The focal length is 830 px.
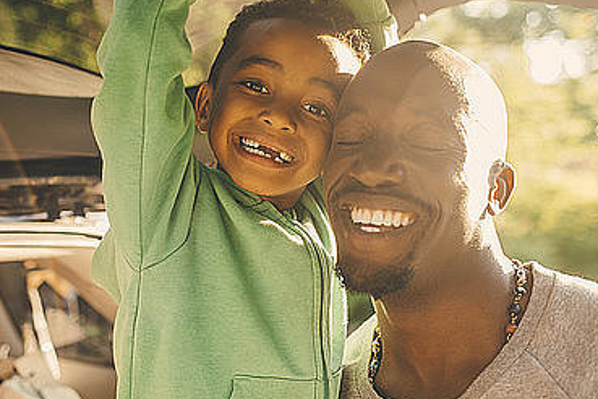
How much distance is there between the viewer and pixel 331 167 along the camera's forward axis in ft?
4.58

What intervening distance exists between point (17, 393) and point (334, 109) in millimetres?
2012

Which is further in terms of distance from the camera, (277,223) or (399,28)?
(399,28)

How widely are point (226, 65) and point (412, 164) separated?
428mm

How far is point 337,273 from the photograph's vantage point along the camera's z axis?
1.40m

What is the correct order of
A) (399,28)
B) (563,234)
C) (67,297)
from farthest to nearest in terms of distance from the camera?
(563,234) > (67,297) > (399,28)

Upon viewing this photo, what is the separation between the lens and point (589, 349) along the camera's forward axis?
1276mm

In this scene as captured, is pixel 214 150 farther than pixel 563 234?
No

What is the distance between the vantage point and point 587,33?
4.79 meters

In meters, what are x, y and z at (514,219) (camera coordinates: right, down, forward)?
(1.58, 0.15, 6.29)

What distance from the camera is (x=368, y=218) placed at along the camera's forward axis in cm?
132

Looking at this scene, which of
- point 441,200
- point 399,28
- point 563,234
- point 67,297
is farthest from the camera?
point 563,234

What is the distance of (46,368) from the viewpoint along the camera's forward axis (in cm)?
322

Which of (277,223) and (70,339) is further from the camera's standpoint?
(70,339)

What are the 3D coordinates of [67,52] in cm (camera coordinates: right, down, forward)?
(-66, -42, 234)

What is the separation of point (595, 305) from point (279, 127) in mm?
577

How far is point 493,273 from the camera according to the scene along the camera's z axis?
1.40m

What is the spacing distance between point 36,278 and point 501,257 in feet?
7.24

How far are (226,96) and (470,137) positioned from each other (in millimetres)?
431

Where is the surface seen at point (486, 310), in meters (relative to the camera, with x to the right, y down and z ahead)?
(0.31, 0.18, 1.39)

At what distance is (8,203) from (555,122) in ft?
16.0

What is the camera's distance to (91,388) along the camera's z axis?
10.6 feet

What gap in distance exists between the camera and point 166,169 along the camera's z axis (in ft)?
4.40
